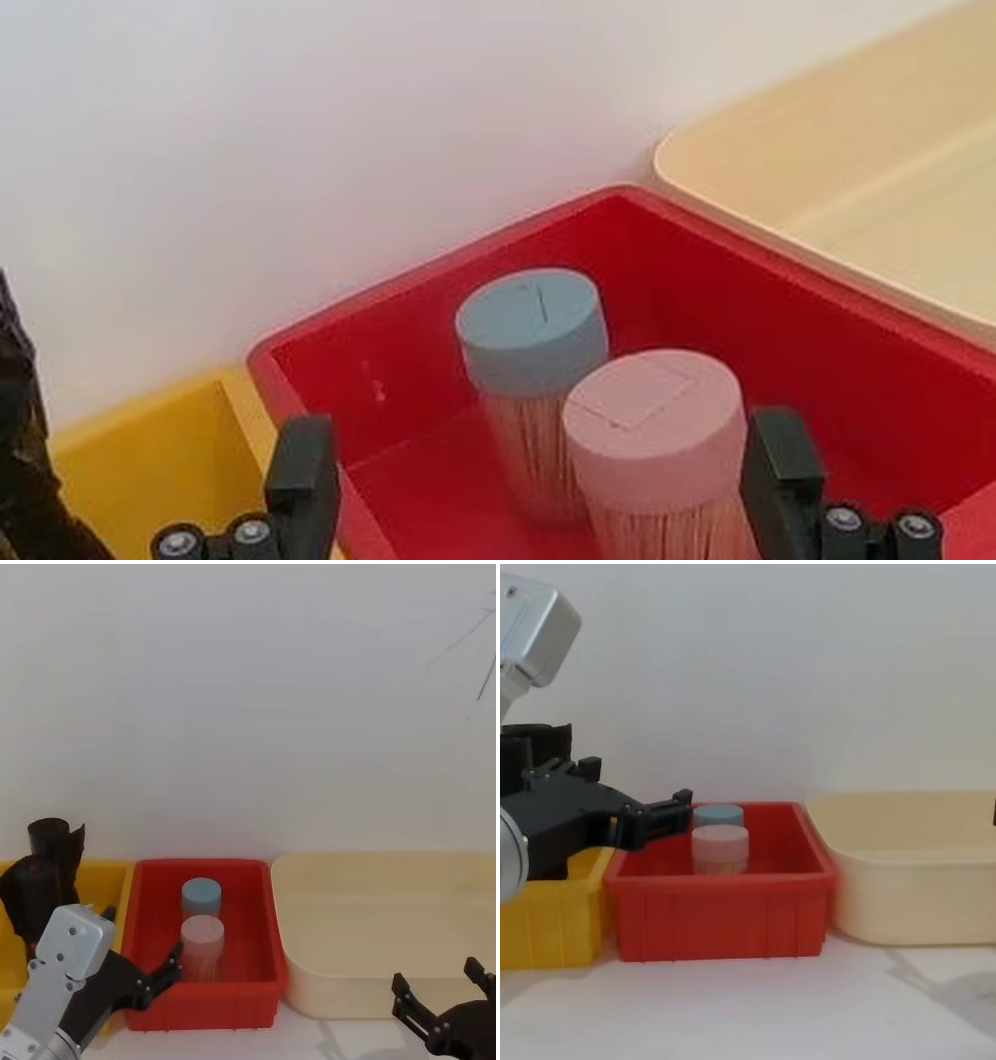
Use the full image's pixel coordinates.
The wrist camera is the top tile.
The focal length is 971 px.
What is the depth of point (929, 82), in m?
0.487
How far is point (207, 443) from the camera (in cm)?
36.8
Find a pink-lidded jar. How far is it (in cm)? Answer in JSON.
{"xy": [655, 487], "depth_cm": 25.0}
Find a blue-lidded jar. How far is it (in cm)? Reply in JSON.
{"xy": [533, 352], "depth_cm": 30.6}
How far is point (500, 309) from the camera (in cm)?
32.4
